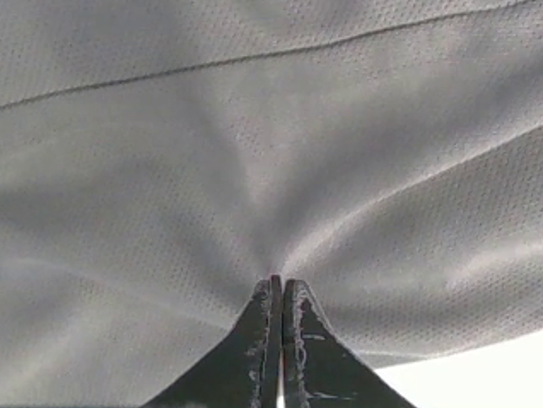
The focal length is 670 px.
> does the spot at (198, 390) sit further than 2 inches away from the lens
Yes
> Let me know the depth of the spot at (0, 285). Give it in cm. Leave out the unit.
18.2
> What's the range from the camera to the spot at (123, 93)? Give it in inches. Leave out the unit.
6.1
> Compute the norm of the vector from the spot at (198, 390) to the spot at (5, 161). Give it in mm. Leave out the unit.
100
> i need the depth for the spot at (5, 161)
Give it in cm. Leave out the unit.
16.4
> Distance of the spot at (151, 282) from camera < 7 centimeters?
No
